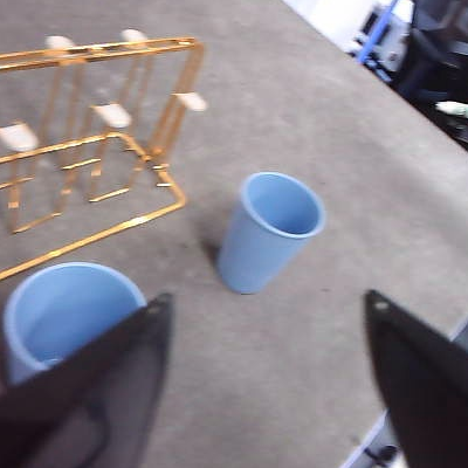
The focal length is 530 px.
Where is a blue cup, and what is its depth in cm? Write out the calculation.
Location: (279, 213)
Endpoints: (218, 270), (303, 184)
Size in the image = sqrt((303 - 218)^2 + (270 - 184)^2) = 121 px
Physical size: about 12.3 cm
Distance = focal length * physical size / size in the image = 530 * 12.3 / 121 = 53.9 cm
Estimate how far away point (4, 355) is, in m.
0.407
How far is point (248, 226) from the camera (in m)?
0.477
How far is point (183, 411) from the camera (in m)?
0.431
